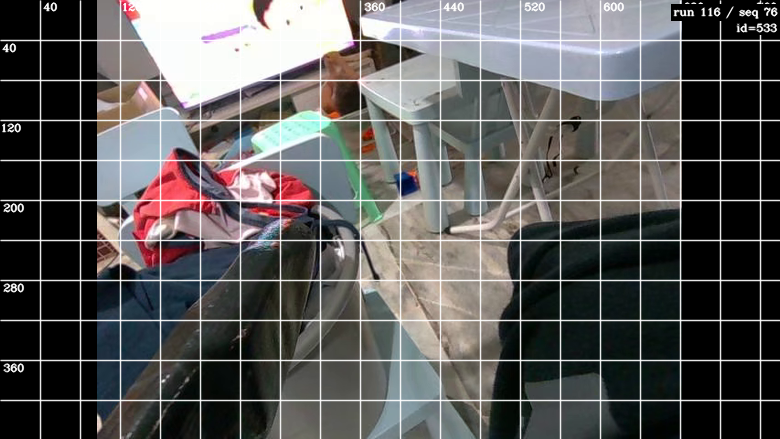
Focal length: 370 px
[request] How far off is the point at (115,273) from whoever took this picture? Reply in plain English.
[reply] The range from the camera to the point at (115,273) is 35.3 cm.
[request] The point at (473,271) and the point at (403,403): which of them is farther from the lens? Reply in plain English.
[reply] Between the point at (473,271) and the point at (403,403), the more distant from the lens is the point at (473,271).
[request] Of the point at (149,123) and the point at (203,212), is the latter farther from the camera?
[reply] No.
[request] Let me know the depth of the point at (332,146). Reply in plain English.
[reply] Looking through the camera, the point at (332,146) is about 63.2 cm away.
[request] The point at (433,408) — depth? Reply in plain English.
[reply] The point at (433,408) is at a depth of 59.6 cm.
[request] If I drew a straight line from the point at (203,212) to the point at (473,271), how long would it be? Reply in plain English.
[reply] The point at (473,271) lies at a distance from the point at (203,212) of about 86.3 cm.
